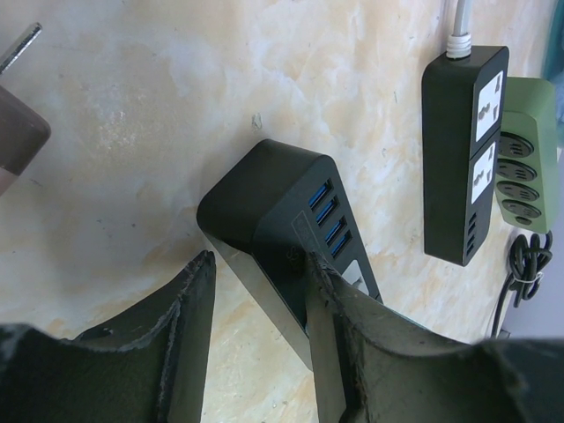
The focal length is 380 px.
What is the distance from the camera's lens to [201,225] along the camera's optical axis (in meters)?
0.143

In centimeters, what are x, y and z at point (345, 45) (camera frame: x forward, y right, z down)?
(17.7, 2.9, -7.7)

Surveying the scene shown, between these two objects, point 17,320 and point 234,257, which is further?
point 234,257

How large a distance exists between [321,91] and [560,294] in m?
0.720

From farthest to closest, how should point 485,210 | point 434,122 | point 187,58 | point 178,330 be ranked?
point 485,210 > point 434,122 > point 187,58 > point 178,330

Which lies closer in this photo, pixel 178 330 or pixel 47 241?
pixel 178 330

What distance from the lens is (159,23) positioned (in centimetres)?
11.3

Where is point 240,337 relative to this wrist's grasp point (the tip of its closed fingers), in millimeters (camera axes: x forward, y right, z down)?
(34, -11, 42)

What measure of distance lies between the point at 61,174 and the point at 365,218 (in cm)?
17.3

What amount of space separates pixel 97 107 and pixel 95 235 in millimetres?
40

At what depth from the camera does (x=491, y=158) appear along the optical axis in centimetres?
27.5

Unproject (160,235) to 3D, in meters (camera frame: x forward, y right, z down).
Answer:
(0.135, -0.044, 0.009)

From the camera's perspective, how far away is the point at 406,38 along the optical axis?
0.211 meters

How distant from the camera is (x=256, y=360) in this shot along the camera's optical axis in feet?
0.651

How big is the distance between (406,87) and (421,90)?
0.060ft

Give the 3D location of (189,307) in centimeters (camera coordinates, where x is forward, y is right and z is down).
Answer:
(9.1, -2.3, 2.3)

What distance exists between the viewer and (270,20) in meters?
0.143

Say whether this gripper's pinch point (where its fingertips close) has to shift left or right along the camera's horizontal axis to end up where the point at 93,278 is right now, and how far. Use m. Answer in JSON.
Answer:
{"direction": "left", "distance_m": 0.053}

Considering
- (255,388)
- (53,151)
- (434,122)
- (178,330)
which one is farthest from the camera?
(434,122)

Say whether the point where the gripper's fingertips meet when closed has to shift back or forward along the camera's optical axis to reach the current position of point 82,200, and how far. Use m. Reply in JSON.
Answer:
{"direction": "back", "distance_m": 0.038}

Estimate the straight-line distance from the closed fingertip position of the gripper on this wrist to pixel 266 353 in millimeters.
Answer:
78

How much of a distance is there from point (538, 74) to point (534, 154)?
14.3cm

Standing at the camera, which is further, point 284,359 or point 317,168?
point 284,359

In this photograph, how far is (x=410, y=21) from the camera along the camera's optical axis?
0.209 metres

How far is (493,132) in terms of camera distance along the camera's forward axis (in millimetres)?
262

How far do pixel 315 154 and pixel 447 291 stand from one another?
31.9 centimetres

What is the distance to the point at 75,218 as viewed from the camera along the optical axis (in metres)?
0.111
